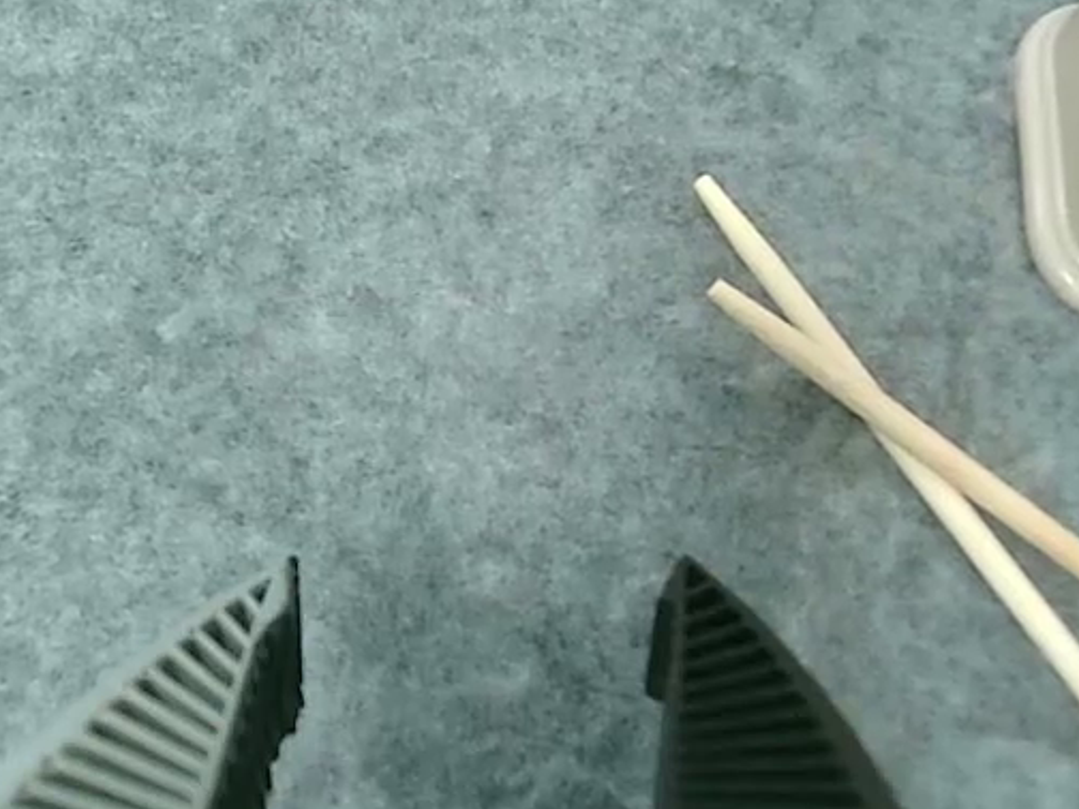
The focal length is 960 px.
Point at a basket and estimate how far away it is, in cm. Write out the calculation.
Position in the image: (1065, 148)
Edges: (1056, 9), (1056, 292)
Size in the image = 292 - 9 = 283 px
Actual size ~ 5.0 cm
Distance = focal length * actual size / size in the image = 960 * 5.0 / 283 = 17.0 cm
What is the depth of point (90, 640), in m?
0.150
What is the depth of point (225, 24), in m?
0.170
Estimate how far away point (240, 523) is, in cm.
15.4
